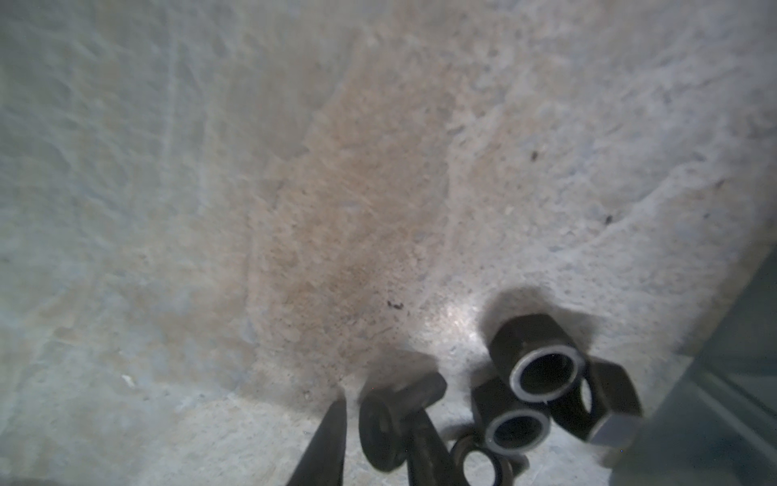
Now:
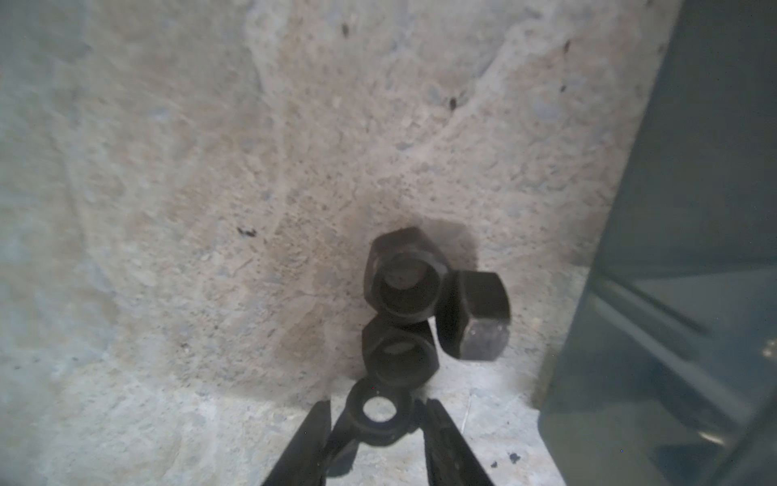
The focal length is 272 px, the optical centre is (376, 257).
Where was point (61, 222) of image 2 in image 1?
[231, 284]
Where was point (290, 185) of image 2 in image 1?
[446, 271]
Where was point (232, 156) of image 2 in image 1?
[402, 244]
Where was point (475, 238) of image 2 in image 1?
[594, 326]
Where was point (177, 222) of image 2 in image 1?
[335, 292]
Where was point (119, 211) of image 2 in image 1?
[287, 279]
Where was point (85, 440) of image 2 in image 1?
[185, 464]
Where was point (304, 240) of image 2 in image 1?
[443, 316]
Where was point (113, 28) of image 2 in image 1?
[334, 137]
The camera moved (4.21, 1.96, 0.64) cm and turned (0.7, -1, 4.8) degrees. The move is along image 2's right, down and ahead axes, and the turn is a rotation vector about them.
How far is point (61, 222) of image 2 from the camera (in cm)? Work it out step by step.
In image 1: (231, 284)
Lens distortion: small
Corrected for the turn = (231, 284) rotated by (-0.7, 1, -4.8) degrees = (240, 299)
Disparity in x = 240 - 61 = 179 px
Pixels from centre = 240 - 376 = -136 px
Depth = (focal length * move right - pixels from centre * move ahead) / disparity = (272 * 4.21 - (-136) * 0.64) / 179 = (1145.12 - (-87.04)) / 179 = 1232.16 / 179 = 6.9 cm
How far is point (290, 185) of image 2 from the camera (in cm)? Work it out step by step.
In image 1: (446, 271)
Lens distortion: small
Corrected for the turn = (446, 271) rotated by (-0.7, 1, -4.8) degrees = (452, 268)
Disparity in x = 452 - 290 = 162 px
Pixels from centre = 452 - 376 = 76 px
Depth = (focal length * move right - pixels from centre * move ahead) / disparity = (272 * 4.21 - 76 * 0.64) / 162 = (1145.12 - 48.64) / 162 = 1096.48 / 162 = 6.8 cm
